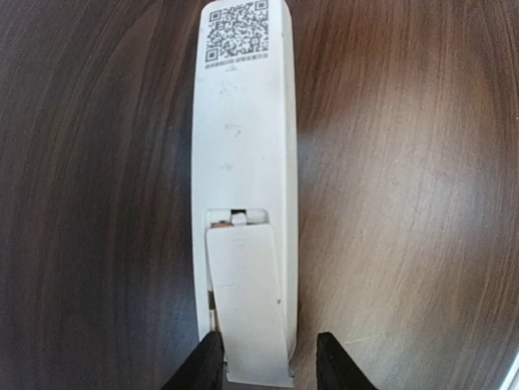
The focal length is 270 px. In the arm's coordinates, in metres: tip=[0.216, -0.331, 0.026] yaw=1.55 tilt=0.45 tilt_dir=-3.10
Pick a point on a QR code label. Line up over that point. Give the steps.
QR code label: at (238, 28)
Where the gripper would land: (269, 345)
Gap right in the picture ≈ -0.011 m
Gap up in the picture ≈ 0.120 m
Picture right, in the arm's axes = (cos(yaw), sin(yaw)) = (cos(1.55), sin(1.55)) = (0.021, 1.000)
Picture up, in the arm's axes = (-sin(yaw), cos(yaw)) = (-1.000, 0.021)
Move = gap right × picture right + gap up × picture up = -0.011 × (0.021, 1.000) + 0.120 × (-1.000, 0.021) = (-0.120, -0.008) m
Target = tip + move = (0.216, -0.331) + (-0.120, -0.008) = (0.096, -0.339) m
Length of the move = √((-0.120)² + (-0.008)²) = 0.120 m
Lined up to begin with (within 0.02 m)? 0.120 ≥ 0.02, so no
